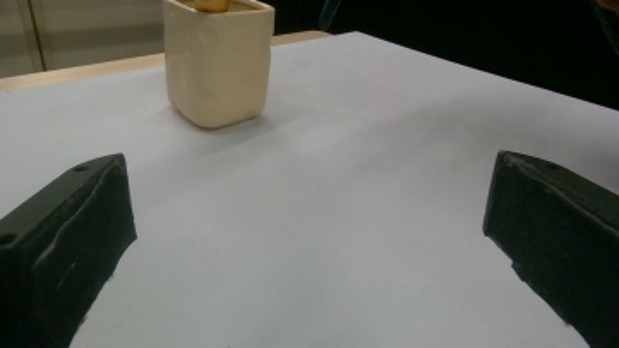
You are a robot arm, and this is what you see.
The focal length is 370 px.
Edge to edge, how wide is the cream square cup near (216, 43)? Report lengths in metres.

Something like 0.097 metres.

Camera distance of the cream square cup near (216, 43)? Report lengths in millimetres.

It's about 305 millimetres away.

